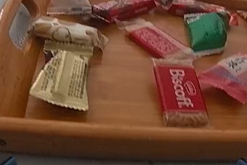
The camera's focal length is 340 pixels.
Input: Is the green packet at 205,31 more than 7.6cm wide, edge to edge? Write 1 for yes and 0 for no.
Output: 0
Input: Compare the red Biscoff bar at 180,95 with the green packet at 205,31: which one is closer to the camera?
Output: red Biscoff bar
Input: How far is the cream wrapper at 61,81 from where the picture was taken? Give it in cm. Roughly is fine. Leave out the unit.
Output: 24
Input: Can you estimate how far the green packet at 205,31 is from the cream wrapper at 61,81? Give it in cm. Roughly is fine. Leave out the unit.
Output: 16
